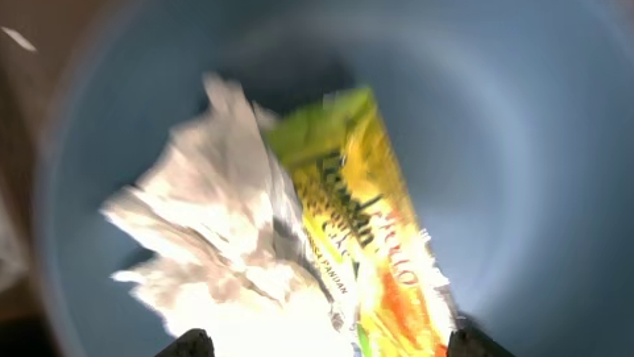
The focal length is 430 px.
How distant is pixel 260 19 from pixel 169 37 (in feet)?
0.109

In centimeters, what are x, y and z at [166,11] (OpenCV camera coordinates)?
(-4.5, -5.1, 13.3)

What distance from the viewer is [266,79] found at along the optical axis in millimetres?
167

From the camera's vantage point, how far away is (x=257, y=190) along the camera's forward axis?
15.1 centimetres

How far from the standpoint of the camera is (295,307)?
153 mm

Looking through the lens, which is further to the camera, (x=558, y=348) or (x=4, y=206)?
(x=4, y=206)

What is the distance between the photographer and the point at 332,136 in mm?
146

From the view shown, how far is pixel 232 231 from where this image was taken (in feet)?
0.503

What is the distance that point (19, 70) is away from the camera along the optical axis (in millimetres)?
179

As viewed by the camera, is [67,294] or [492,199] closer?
[67,294]

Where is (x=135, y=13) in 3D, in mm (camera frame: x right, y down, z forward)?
(-53, -48, 128)

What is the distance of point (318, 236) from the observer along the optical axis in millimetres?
146

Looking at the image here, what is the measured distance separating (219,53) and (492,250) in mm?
128

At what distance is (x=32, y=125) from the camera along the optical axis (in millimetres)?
181

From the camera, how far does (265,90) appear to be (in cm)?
16.8

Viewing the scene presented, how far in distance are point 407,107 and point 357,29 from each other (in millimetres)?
35

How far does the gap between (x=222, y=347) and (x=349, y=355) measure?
0.048 meters

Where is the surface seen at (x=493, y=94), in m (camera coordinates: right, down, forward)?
(0.067, -0.032, 0.161)

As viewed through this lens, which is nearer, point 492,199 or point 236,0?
point 236,0

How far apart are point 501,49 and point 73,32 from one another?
16.8 cm
